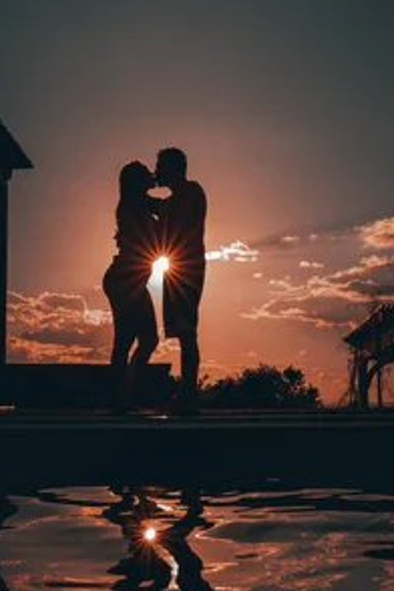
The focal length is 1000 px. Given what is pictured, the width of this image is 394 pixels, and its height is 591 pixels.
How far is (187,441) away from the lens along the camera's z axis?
5345 millimetres

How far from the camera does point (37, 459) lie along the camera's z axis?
5.41 m

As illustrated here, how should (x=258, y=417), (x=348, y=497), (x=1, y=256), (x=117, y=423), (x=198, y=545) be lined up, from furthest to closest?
(x=1, y=256)
(x=258, y=417)
(x=117, y=423)
(x=348, y=497)
(x=198, y=545)

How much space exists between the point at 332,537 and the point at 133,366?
4.34 meters

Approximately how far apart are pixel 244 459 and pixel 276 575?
2585 mm

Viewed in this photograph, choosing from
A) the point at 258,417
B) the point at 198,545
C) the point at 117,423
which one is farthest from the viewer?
the point at 258,417

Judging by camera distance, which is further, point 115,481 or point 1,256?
point 1,256

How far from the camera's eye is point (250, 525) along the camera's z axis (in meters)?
3.73

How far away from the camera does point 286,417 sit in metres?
8.18

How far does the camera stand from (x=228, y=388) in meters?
16.5

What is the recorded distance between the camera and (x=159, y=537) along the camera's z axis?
11.3ft

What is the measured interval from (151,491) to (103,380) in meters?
9.94

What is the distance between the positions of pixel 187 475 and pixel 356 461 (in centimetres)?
89

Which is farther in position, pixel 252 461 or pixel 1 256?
pixel 1 256

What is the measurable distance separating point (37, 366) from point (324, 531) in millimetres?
11852

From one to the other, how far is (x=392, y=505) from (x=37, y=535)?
158 cm

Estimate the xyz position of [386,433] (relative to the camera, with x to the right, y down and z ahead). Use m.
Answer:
(1.02, 0.73, 5.43)

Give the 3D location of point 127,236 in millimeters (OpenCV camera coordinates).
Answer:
(-509, -435, 7265)

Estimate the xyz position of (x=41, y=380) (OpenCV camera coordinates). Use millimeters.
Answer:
(-2337, 1275, 14976)

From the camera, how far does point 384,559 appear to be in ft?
9.82

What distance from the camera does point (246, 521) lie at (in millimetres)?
3825

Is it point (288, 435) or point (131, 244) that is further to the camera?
point (131, 244)

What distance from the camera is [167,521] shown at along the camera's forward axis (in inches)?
152
